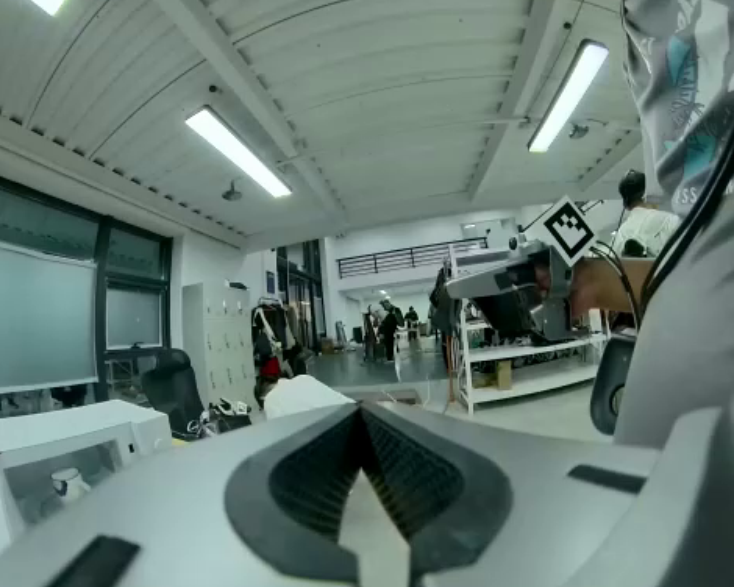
[request] I want to know how far the point at (299, 169) is from the camera.
[reply] 2.13 metres.
[request] Say whether the point at (147, 228) is located less than 4.6 metres from the camera that shot this.
[reply] Yes.
[request] Which of the point at (228, 289) and the point at (434, 247) is at the front, depth-wise?
[reply] The point at (228, 289).
